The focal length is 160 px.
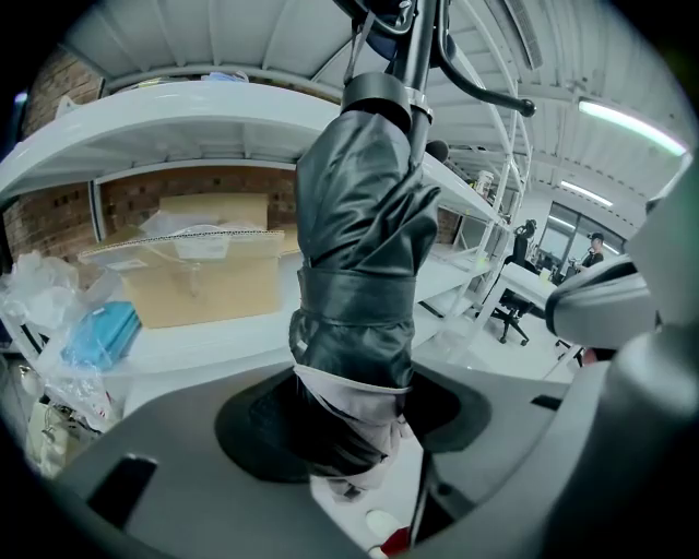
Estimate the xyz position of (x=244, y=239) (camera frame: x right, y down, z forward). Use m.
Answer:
(-0.151, -0.055, 0.206)

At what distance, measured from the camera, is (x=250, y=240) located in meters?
0.214

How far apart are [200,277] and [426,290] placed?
735mm

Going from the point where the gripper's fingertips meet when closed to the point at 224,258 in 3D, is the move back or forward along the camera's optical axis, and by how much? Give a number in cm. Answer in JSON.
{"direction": "forward", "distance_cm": 13.4}

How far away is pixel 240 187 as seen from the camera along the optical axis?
0.626 m

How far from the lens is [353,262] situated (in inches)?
2.79

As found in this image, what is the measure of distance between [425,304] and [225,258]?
146.2 cm

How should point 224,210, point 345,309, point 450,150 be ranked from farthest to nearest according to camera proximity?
point 450,150, point 224,210, point 345,309

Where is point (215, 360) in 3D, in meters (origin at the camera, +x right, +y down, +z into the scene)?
(-0.275, 0.169, 0.259)

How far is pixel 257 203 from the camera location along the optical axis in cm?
43.2

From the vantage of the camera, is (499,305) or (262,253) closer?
(262,253)

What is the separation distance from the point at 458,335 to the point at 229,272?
1.725 meters

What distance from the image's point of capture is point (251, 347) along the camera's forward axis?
1.001ft

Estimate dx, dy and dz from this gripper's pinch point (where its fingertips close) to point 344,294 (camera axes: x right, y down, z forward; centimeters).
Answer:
(-1.1, -4.7, -4.1)

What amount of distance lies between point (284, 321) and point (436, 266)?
942 mm

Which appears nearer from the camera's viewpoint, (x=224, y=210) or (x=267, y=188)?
(x=224, y=210)

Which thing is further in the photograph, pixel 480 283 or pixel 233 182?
pixel 480 283

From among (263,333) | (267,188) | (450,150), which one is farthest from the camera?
(450,150)

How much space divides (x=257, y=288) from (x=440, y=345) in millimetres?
1404

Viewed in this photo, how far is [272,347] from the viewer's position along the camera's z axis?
0.331 meters

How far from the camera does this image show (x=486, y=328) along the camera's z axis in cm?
152.6

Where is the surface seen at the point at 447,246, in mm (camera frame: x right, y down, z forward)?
(1104, -368, 1722)

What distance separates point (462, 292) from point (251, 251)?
1260mm

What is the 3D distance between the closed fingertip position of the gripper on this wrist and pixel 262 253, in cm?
25.9

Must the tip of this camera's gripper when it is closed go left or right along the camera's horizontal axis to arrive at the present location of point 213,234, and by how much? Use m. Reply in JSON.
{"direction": "left", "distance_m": 0.186}

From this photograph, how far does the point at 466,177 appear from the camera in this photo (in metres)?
1.392

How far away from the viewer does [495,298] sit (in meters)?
0.698
